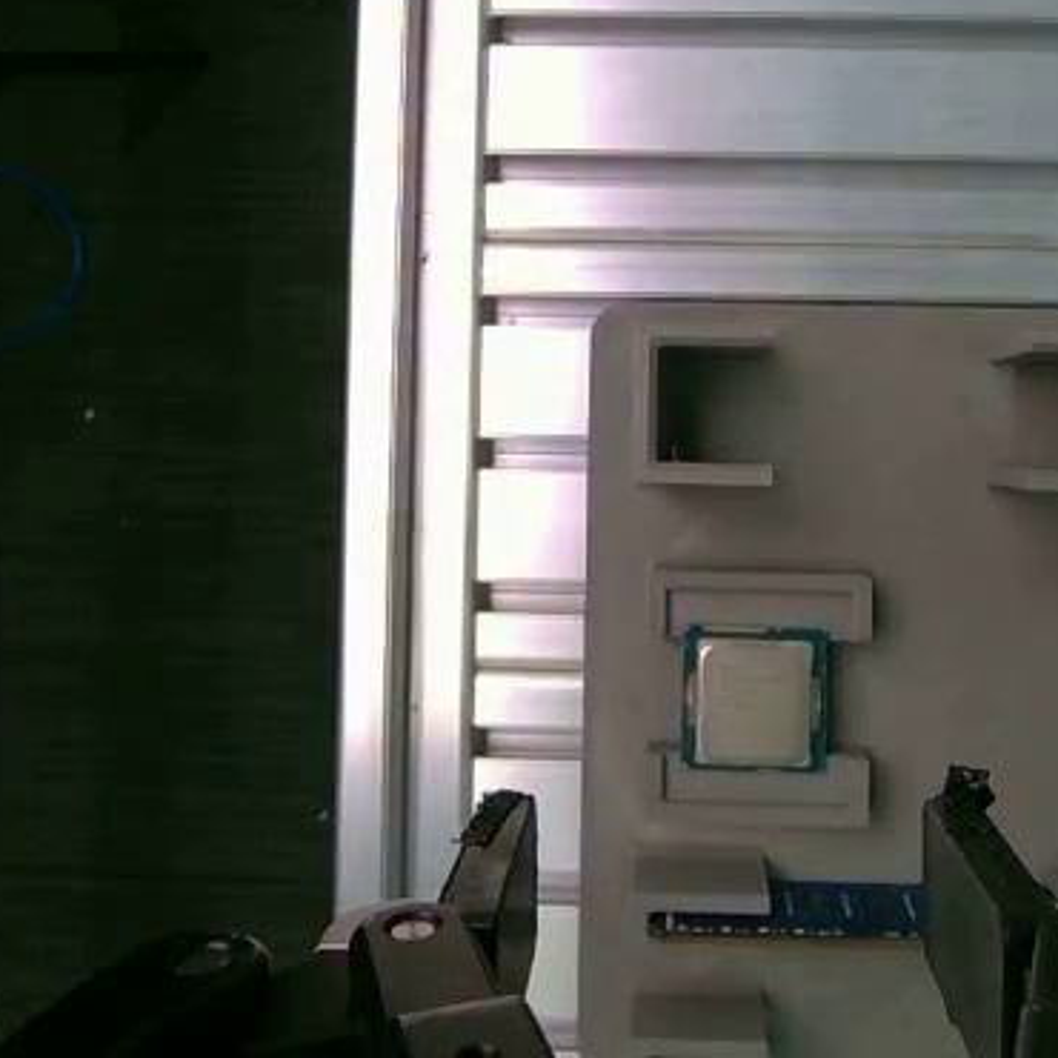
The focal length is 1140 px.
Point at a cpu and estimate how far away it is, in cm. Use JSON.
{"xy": [753, 699], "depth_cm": 29.2}
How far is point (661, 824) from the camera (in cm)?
30.5
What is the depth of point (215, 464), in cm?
119.0
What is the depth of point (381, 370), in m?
0.318
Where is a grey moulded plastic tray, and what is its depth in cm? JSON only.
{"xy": [896, 516], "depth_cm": 30.7}
